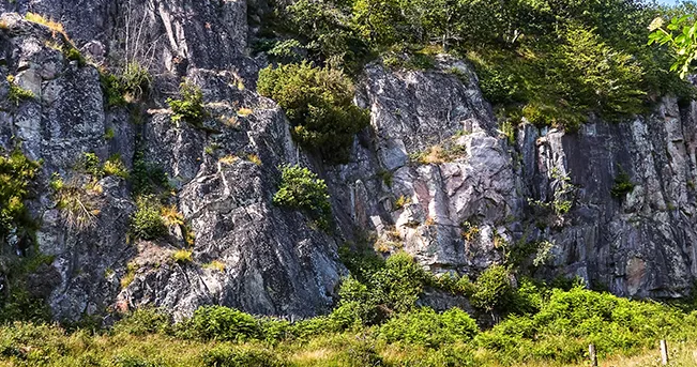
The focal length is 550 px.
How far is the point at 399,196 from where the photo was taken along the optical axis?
28.4 meters

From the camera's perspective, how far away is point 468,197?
91.9ft

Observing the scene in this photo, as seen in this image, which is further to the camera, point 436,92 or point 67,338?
point 436,92

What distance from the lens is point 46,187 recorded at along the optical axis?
2324 cm

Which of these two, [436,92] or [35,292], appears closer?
[35,292]

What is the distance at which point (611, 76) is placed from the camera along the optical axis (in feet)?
109

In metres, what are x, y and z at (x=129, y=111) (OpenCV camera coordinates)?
(-9.83, -3.15, 26.61)

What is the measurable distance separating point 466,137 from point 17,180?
2048 centimetres

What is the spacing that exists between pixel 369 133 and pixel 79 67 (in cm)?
1382

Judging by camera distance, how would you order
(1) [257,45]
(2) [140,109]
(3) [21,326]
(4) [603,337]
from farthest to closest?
(1) [257,45] → (2) [140,109] → (4) [603,337] → (3) [21,326]

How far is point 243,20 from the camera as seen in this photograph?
32225 mm

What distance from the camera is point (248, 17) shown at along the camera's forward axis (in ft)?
110

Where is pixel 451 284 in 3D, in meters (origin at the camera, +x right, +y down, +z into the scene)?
(4.98, 4.84, 25.68)

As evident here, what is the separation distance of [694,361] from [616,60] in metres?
23.3

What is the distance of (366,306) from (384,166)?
29.6 ft

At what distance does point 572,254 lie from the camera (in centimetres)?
2925

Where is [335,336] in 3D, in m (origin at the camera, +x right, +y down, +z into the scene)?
(-0.43, 5.91, 20.87)

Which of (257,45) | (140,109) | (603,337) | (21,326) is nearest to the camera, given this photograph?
(21,326)

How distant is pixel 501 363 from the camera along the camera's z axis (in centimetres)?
2009

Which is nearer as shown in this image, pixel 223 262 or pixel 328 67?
pixel 223 262

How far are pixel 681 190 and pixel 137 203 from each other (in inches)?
1265

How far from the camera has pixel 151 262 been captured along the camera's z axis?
22.3 m

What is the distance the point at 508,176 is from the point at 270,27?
641 inches
